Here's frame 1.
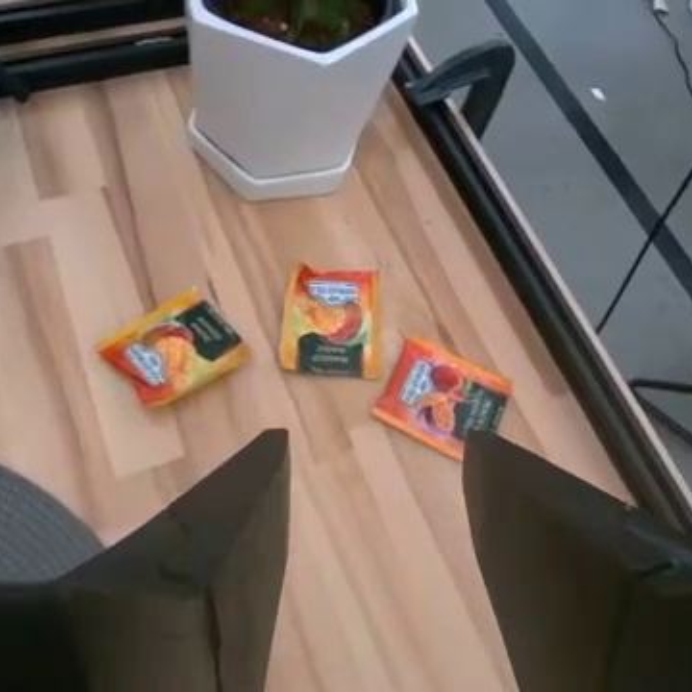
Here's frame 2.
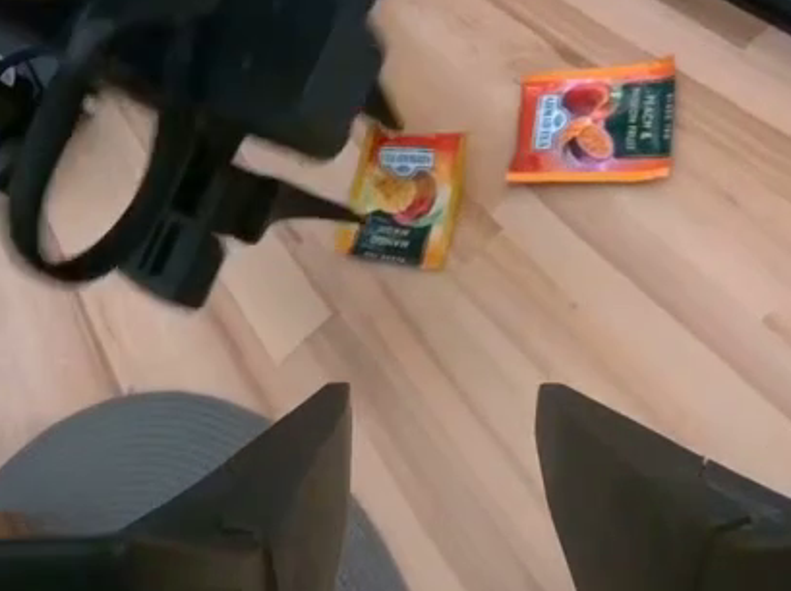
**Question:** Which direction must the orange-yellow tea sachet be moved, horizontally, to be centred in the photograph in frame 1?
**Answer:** Right.

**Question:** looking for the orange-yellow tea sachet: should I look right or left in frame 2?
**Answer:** Right.

